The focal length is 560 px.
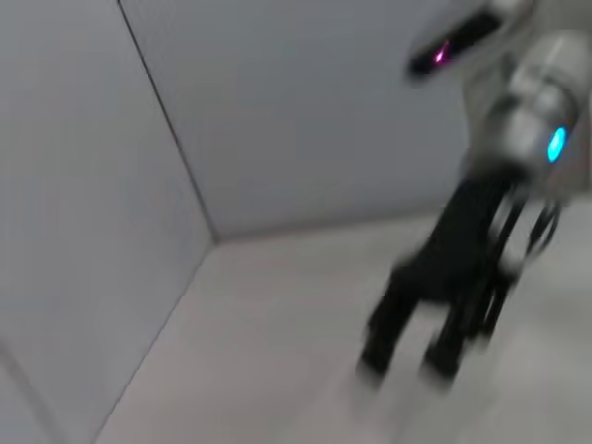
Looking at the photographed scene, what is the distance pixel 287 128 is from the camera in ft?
2.44

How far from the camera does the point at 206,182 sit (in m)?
0.81

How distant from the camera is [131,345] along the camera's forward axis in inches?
24.48

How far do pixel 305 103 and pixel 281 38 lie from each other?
0.09 m

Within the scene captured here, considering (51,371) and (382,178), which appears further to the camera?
(382,178)

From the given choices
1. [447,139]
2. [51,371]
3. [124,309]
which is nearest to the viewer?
[51,371]

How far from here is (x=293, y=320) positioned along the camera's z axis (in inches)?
25.01

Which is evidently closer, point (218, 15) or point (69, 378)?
point (69, 378)

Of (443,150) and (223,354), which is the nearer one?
(223,354)

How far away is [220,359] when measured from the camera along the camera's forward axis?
62.1cm

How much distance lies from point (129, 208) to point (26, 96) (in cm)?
16.8

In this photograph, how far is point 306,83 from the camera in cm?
70.6

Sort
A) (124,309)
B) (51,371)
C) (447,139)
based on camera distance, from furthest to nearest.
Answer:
(447,139)
(124,309)
(51,371)

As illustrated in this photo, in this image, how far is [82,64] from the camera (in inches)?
23.31

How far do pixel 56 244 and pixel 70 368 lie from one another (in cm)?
11.8

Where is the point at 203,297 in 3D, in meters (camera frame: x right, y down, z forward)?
(-0.112, 0.094, 0.725)

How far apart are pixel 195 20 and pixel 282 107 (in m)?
0.15

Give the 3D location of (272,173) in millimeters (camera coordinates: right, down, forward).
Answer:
(-24, -72, 787)

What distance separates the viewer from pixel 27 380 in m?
0.49

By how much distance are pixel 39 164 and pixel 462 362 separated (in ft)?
1.41

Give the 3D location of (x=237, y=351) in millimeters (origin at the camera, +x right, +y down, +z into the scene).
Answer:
(-58, 140, 624)

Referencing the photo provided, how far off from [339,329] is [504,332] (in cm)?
16.4

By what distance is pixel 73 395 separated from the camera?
21.15 inches
